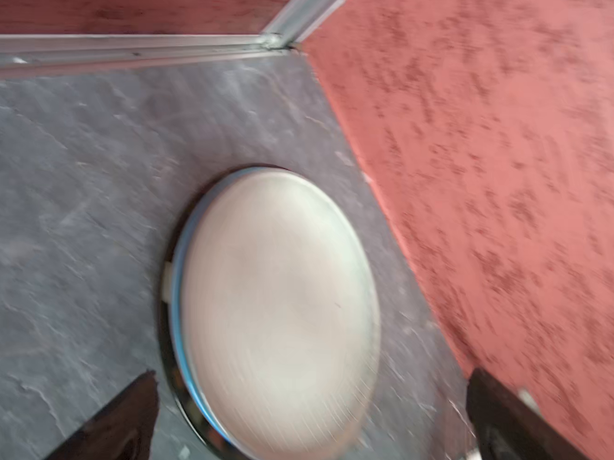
Q1. How much does the wrist need to advance for the fingertips to be even with the grey plate at (280, 319)?
A1. Approx. 13 cm.

Q2. Follow the gripper's pointing line: does it get within 5 cm of the grey plate at (280, 319)? (yes/no)
A2. No

